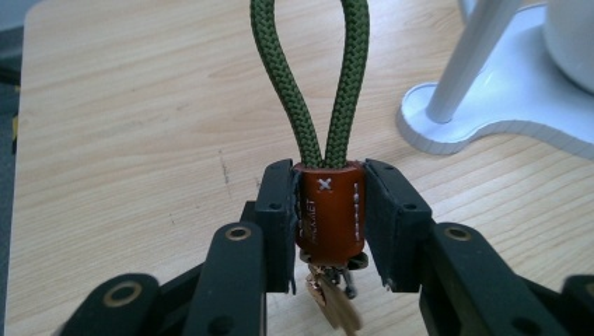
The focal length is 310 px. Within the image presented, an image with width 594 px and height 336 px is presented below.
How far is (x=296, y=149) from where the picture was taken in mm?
231

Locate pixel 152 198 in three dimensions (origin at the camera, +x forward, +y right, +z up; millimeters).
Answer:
(214, -103, -21)

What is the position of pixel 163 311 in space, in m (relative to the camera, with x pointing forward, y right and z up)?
(0.063, -0.028, -0.030)

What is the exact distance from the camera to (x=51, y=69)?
279mm

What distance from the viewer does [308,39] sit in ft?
0.954

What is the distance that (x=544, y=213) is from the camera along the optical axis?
20.5 cm

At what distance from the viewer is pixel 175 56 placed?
0.284 meters

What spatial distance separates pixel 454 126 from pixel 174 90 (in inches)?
9.03

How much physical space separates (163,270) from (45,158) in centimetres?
13.7

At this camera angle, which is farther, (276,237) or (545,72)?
(545,72)

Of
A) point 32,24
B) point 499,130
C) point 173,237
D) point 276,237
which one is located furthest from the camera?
point 32,24

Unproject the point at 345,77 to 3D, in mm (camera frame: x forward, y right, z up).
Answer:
(90, 14, 27)

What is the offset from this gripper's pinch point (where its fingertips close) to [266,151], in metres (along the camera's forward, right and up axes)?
(0.117, -0.033, 0.020)

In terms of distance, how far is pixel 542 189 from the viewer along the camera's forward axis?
0.699 ft

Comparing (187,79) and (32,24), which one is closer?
(187,79)

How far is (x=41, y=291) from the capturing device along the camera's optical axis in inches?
7.31

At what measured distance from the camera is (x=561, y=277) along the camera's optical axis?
0.185 metres

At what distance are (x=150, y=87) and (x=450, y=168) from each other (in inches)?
10.03

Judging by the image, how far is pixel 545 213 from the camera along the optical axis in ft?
0.672

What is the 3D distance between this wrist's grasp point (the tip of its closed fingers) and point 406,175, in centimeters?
12.7

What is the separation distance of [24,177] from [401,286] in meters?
0.273

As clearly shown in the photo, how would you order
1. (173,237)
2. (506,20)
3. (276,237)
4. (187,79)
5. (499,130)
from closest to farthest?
(276,237) → (506,20) → (173,237) → (499,130) → (187,79)

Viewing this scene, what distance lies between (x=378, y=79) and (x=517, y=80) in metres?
0.109

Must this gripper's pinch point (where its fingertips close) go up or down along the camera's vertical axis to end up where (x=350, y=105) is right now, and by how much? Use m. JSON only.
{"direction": "up", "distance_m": 0.026}

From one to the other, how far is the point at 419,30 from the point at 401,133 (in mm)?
127

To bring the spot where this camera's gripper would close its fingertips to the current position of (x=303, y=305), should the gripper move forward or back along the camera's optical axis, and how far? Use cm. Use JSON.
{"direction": "forward", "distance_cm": 6.6}

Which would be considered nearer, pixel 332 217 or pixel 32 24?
pixel 332 217
